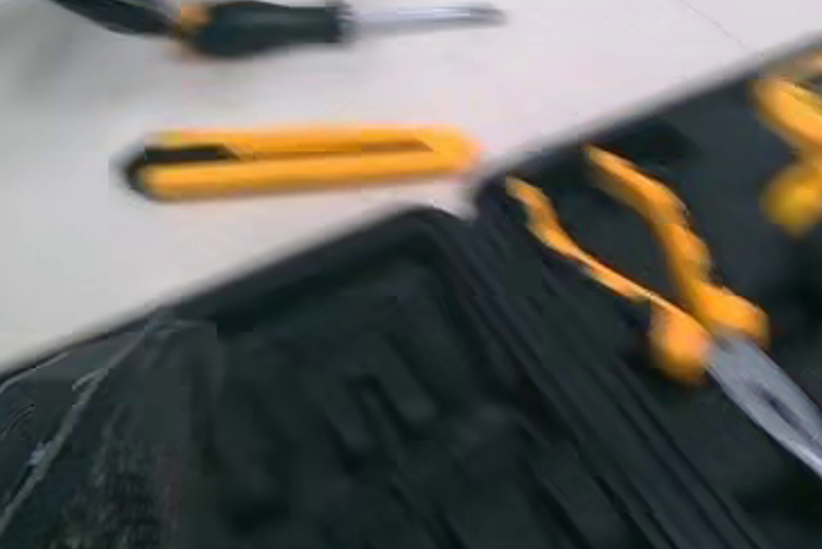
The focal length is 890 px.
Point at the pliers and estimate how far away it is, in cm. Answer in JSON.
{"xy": [719, 333], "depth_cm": 26.5}
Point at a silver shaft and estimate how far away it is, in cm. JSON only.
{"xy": [391, 21], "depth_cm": 43.2}
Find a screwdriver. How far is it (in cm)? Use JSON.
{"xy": [231, 28], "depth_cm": 41.2}
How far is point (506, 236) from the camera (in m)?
0.30
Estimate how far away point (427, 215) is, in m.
0.30
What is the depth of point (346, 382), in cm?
27.1
